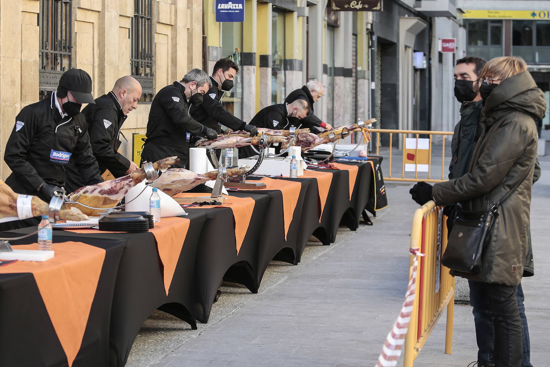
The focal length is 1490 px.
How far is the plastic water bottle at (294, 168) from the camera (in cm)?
1585.5
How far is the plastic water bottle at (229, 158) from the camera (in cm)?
1405.7
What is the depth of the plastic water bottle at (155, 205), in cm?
965.3
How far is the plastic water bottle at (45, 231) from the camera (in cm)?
740.7
